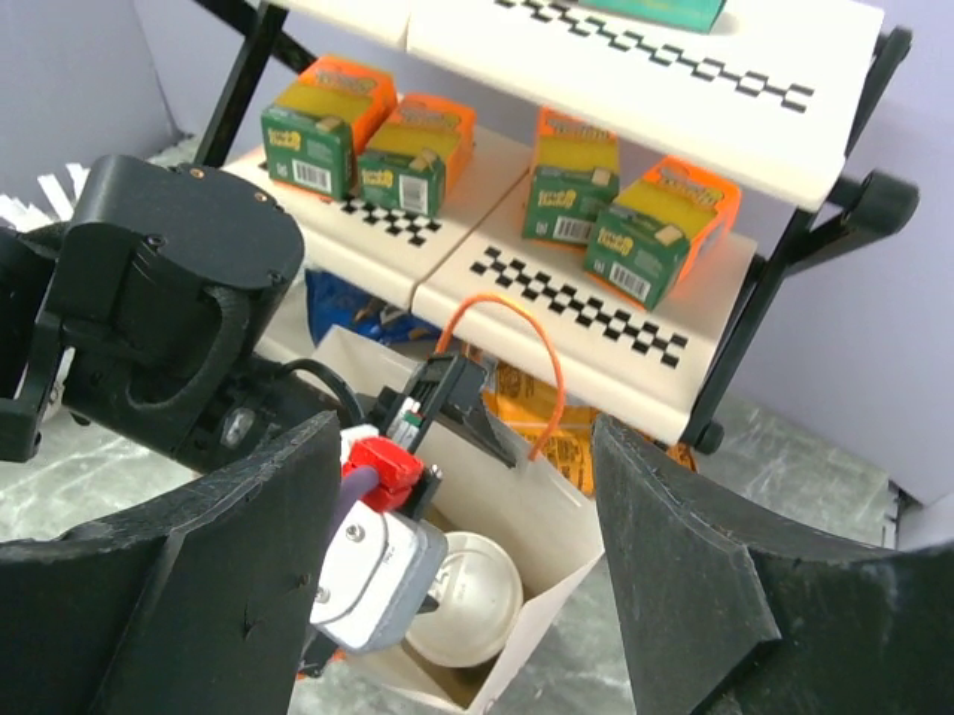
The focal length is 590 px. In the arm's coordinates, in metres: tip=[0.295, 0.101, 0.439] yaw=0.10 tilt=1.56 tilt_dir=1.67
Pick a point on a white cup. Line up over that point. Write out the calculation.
White cup: at (479, 589)
Spot straight below the gripper: (434, 638)
Error right in the image ≈ 0.031 m
Error up in the image ≈ 0.052 m
Image right, in the arm's axes = (cos(yaw), sin(yaw)) = (cos(0.10), sin(0.10)) = (0.995, 0.100)
Image up, in the arm's axes = (-sin(yaw), cos(yaw)) = (-0.100, 0.995)
Move = error right × image right + error up × image up = 0.031 × (0.995, 0.100) + 0.052 × (-0.100, 0.995) = (0.026, 0.055) m
New position = tip + move = (0.295, 0.101) + (0.026, 0.055) = (0.321, 0.156) m
Distance to move = √(0.026² + 0.055²) = 0.061 m
Already lined up (within 0.02 m)? 0.061 ≥ 0.02, so no
